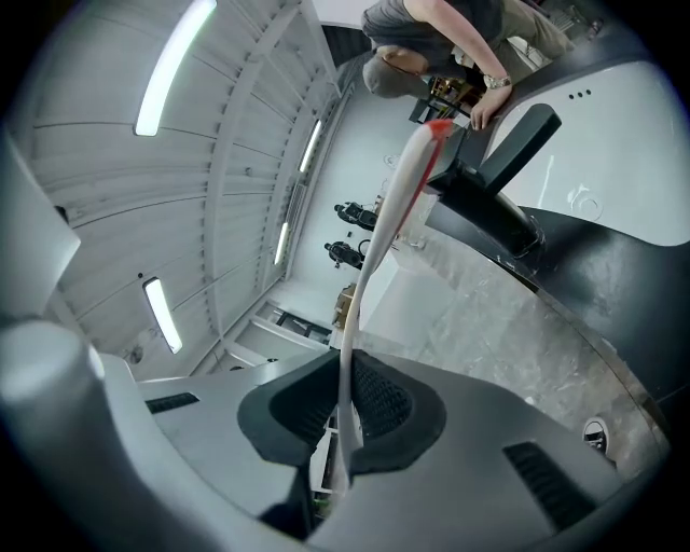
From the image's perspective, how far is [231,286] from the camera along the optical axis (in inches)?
118.09

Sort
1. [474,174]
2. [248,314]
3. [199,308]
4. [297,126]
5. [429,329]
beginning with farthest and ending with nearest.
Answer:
[248,314]
[297,126]
[199,308]
[429,329]
[474,174]

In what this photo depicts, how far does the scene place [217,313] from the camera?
2490 millimetres

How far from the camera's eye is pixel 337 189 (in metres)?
4.33

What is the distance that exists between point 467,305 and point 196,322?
3.80m

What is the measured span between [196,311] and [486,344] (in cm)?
368.9

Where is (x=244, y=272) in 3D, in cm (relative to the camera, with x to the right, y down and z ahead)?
(-230.3, 0.4, 333.5)

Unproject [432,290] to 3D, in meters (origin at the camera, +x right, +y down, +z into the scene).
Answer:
(0.705, 0.151, 1.242)

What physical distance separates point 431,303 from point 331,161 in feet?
14.84

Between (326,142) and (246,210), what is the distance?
2901 millimetres

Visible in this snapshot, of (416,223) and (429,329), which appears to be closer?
(429,329)

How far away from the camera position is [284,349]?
11.753ft

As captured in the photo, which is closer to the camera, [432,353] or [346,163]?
[432,353]

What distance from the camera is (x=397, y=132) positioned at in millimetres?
3574

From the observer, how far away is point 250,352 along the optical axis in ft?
9.90

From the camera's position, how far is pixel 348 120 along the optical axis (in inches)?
140.77

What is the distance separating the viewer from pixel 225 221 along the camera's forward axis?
2241mm
